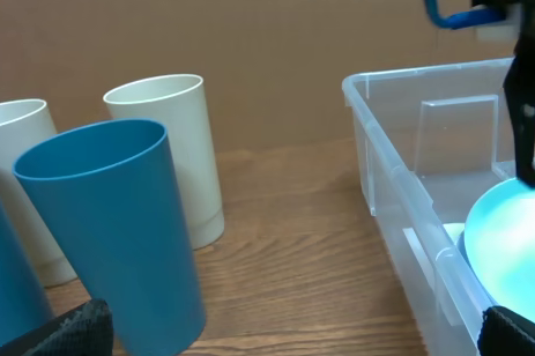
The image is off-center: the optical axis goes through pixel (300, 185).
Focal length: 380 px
What is the position of the blue cup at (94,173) in centimeters, measured from the camera along the axes x right, y down, z forward?
-11.0, -0.7, 19.9

